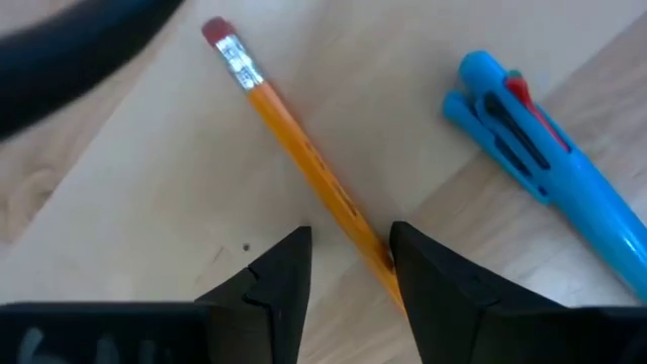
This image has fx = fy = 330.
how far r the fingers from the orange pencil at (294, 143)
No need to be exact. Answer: roughly 4 cm
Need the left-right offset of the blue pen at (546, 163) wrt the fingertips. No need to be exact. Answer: Maybe 5 cm right.
